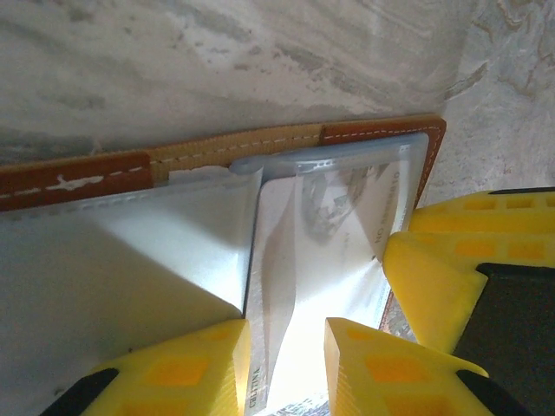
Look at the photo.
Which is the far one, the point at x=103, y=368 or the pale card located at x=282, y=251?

The pale card located at x=282, y=251.

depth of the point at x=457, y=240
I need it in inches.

3.9in.

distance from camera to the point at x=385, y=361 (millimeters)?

68mm.

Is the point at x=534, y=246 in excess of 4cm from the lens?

Yes.

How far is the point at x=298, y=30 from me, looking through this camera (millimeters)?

70mm.

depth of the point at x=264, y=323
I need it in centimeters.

9.2cm.

